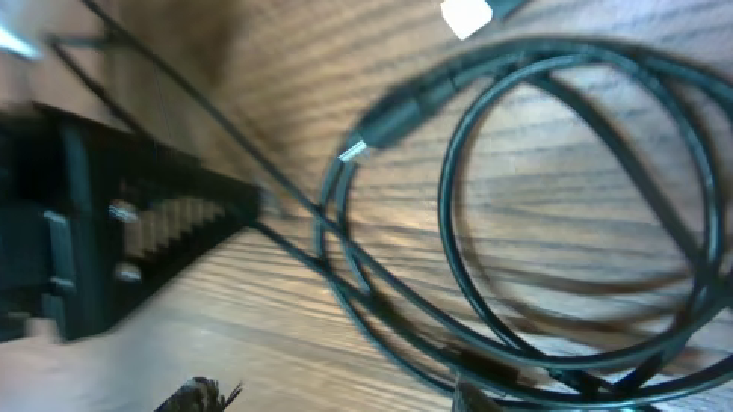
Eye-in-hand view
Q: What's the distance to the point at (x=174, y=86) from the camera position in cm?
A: approximately 25.5 cm
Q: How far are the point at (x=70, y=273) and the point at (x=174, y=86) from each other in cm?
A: approximately 13.8 cm
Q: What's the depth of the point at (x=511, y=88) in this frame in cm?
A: approximately 16.4 cm
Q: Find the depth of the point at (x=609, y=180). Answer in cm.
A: approximately 15.5 cm
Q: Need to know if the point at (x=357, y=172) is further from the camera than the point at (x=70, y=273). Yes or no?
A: yes
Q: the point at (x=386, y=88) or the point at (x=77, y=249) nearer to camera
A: the point at (x=77, y=249)
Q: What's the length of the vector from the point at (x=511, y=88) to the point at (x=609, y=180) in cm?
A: approximately 4.2 cm
